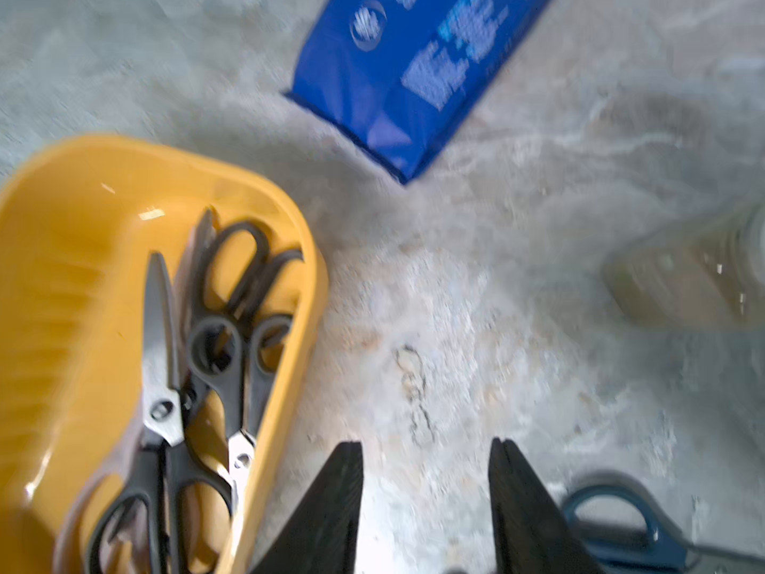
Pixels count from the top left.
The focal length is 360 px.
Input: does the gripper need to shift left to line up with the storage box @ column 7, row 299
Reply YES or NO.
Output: YES
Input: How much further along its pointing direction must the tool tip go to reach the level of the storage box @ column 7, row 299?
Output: 90 mm
